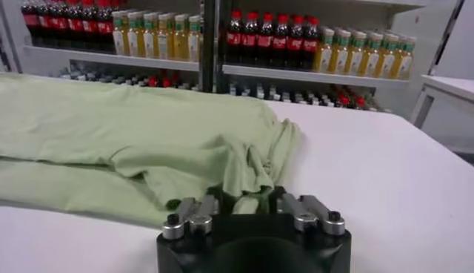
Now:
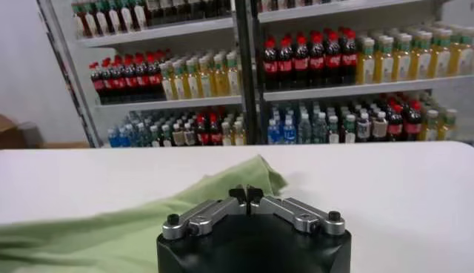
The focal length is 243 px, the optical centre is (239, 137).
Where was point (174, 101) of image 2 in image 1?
[124, 56]
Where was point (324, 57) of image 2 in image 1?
[286, 39]
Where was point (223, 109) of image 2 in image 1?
[178, 78]
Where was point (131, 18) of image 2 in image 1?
out of view
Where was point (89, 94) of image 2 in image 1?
[17, 30]
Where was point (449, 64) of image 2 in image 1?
[392, 68]
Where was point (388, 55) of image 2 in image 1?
[344, 48]
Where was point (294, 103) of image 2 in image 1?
[252, 83]
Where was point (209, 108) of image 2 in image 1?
[163, 74]
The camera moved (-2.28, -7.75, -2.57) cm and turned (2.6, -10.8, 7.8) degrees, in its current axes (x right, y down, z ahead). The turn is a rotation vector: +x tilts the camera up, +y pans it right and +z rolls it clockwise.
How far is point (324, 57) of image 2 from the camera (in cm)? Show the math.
Match in image 1: (286, 39)
Lens distortion: small
Without the rotation = (286, 39) rotated by (-2.6, 10.8, -7.8) degrees = (321, 38)
Disparity in y = 38 - 57 = -19 px
Pixels from centre = 38 - 137 = -99 px
Depth = (focal length * move down - pixels from centre * move ahead) / disparity = (243 * (-7.75) - (-99) * (-2.57)) / (-19) = (-1883.25 - 254.43) / (-19) = -2137.68 / (-19) = 112.5 cm
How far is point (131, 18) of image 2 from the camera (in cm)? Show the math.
Match in image 1: out of view, so can't triangulate
Depth by eye: about 122.4 cm
